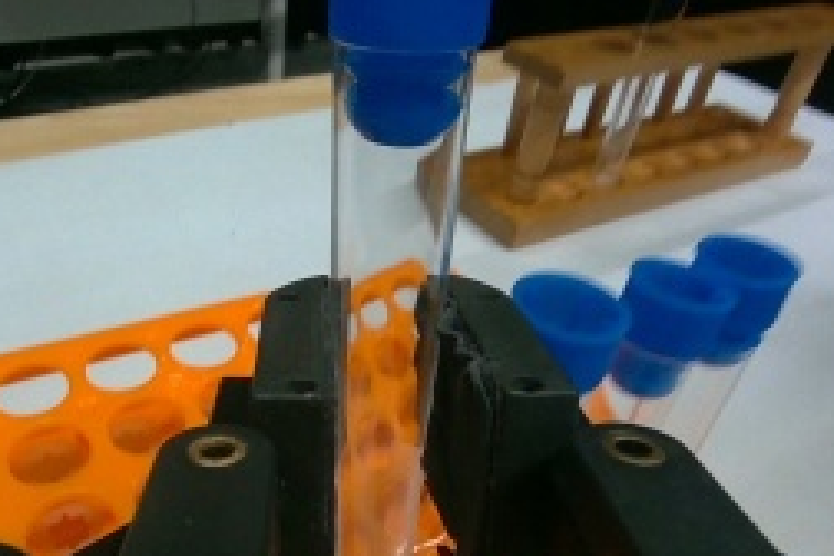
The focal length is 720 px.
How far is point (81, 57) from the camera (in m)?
2.113
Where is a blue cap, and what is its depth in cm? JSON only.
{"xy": [574, 312], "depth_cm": 9.4}
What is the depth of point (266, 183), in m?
0.369
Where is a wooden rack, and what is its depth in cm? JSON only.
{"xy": [706, 147], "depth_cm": 41.3}
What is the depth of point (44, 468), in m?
0.164
